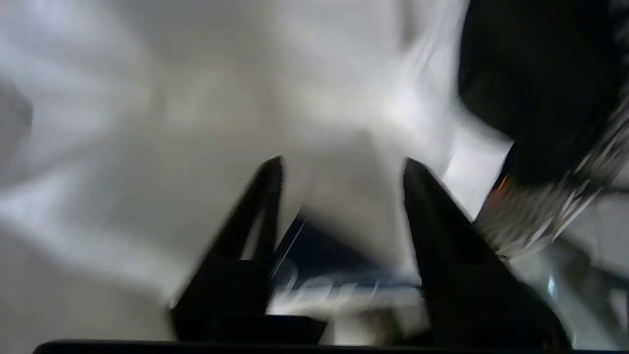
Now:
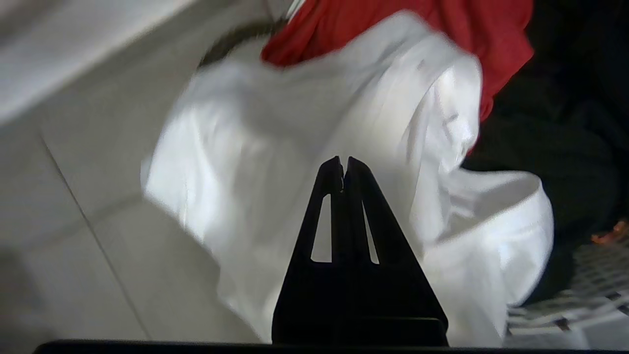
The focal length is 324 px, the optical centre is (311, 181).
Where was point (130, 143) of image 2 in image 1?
out of view
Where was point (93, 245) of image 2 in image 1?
out of view
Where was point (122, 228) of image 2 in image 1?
out of view
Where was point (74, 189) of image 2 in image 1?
out of view
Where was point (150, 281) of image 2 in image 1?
[19, 275]
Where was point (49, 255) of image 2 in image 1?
out of view
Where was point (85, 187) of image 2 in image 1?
out of view
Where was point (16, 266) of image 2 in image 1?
out of view
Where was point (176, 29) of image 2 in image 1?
out of view
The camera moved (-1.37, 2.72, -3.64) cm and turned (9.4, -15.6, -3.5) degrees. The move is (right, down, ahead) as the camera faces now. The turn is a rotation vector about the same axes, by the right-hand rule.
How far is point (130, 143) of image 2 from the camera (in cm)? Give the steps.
Same point in image 1: out of view, so can't triangulate
Depth ≈ 67.9 cm
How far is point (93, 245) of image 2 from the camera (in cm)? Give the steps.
Same point in image 1: out of view, so can't triangulate
Depth ≈ 74.3 cm
